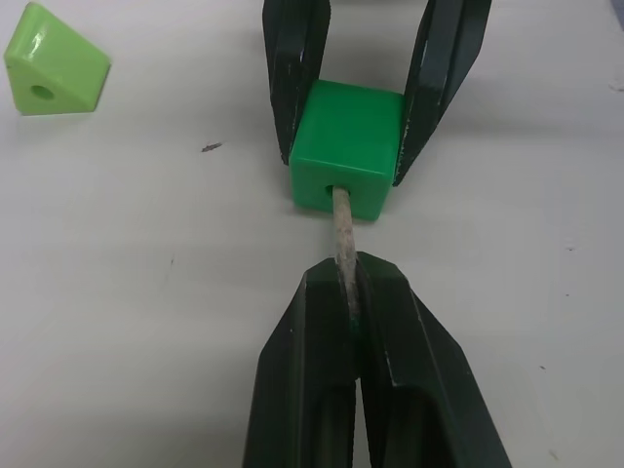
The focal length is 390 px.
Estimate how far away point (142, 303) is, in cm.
11.9
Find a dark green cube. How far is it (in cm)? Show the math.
Location: (348, 144)
Edges: (294, 142), (395, 158)
Size in the image = sqrt((395 - 294)^2 + (158 - 142)^2) = 102 px
True size ≈ 2.9 cm
Distance = focal length * true size / size in the image = 390 * 2.9 / 102 = 11.1 cm
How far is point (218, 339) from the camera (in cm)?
11.1
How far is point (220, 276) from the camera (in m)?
0.122
